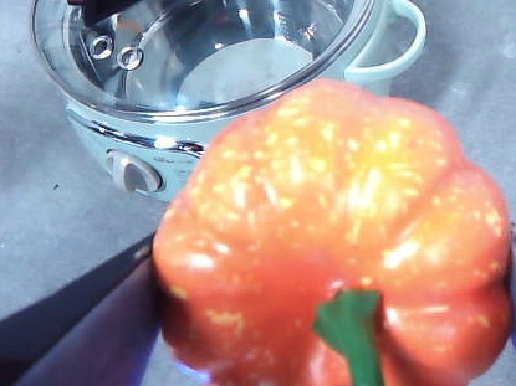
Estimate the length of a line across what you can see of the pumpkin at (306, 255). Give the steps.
Physical span ≈ 6.5 cm
Endpoints: (153, 255), (507, 255)
Span in pixels = 507 − 153 = 354 px
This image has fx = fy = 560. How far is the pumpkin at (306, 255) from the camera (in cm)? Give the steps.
Depth = focal length × physical span ÷ span in pixels = 560 × 6.5 ÷ 354 = 10.3 cm
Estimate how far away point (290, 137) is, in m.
0.105
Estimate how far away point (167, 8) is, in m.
0.499
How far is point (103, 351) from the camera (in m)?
0.082
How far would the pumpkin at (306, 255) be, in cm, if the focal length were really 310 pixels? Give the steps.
Depth = focal length × physical span ÷ span in pixels = 310 × 6.5 ÷ 354 = 5.7 cm
